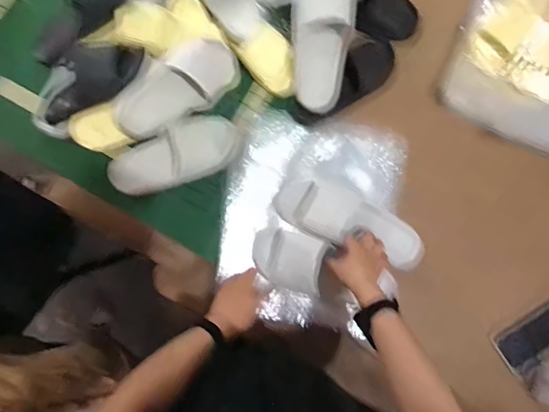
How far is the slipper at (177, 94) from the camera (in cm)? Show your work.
Opposite edges: (121, 129), (230, 49)
Physical size across the line of sight ~ 26.9 cm
Size in pixels = sqrt((230 - 121)**2 + (129 - 49)**2) = 135 px
Focal length ~ 360 px
Distance from the camera = focal length * physical size / size in pixels = 360 * 26.9 / 135 = 71.7 cm
